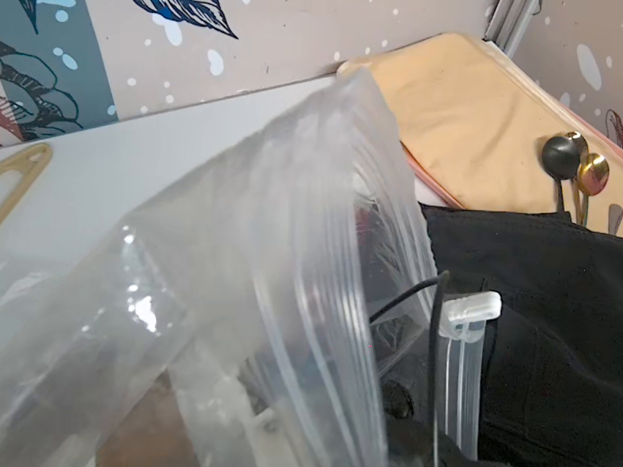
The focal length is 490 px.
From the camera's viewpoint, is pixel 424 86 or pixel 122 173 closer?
pixel 122 173

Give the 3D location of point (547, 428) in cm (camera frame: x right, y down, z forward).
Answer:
(15.5, 12.0, 30.7)

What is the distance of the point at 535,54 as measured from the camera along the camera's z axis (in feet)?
2.417

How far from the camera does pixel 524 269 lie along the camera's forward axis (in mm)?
403

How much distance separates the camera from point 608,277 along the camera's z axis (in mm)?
399

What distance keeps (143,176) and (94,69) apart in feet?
0.392

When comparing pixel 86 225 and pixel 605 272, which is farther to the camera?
pixel 86 225

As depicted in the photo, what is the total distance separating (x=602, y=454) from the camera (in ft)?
0.983

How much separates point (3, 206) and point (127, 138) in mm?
120

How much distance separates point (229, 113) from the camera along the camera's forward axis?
560mm

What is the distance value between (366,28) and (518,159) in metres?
0.262

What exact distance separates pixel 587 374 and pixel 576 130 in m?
0.396

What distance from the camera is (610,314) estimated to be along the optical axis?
376 mm

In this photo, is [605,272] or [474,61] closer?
[605,272]

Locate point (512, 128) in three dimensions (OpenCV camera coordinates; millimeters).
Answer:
(261, -127, 607)

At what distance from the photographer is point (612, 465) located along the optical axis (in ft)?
0.970

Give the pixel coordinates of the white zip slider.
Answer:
[471, 306]

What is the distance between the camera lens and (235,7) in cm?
55.2
